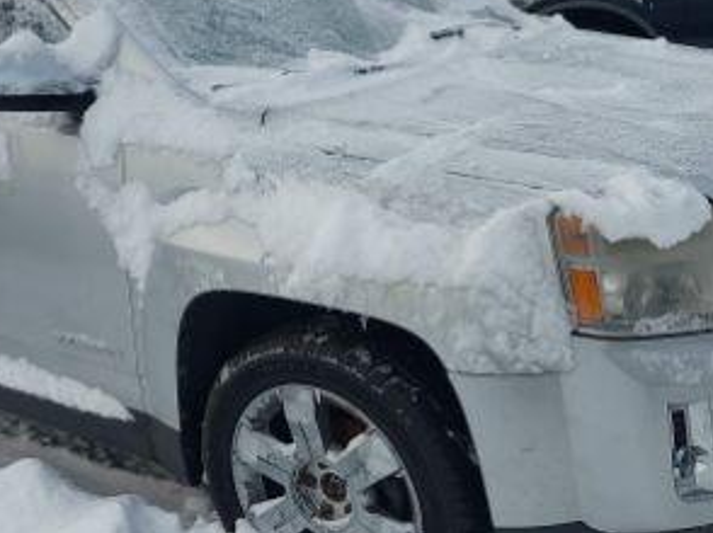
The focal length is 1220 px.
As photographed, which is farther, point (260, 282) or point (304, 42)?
point (304, 42)

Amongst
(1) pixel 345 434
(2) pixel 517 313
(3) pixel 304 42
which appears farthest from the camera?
(3) pixel 304 42

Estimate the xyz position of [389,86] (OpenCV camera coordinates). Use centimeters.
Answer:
(8, -46, 317)

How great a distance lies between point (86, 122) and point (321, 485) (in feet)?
3.49

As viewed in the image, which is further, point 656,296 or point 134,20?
point 134,20

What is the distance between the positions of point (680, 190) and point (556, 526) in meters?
0.73

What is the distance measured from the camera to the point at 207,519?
340 cm

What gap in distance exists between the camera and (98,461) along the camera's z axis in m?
3.81

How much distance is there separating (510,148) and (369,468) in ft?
2.55

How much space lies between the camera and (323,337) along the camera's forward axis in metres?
2.74

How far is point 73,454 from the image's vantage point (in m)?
3.87

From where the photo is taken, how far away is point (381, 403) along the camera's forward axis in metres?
2.62

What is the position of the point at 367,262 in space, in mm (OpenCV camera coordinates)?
(22, -7, 2561)

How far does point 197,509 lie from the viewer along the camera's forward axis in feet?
11.4

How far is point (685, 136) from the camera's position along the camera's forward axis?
2796mm

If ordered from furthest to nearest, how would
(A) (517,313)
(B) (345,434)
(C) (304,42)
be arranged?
(C) (304,42), (B) (345,434), (A) (517,313)

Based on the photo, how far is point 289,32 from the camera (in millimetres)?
3401

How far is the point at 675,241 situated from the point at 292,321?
920 millimetres

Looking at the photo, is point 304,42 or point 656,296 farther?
point 304,42

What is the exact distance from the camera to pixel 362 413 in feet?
8.81

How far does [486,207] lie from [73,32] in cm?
121

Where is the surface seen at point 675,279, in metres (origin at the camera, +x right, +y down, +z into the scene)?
(0.63, 0.03, 2.47)

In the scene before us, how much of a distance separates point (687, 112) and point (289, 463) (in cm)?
127
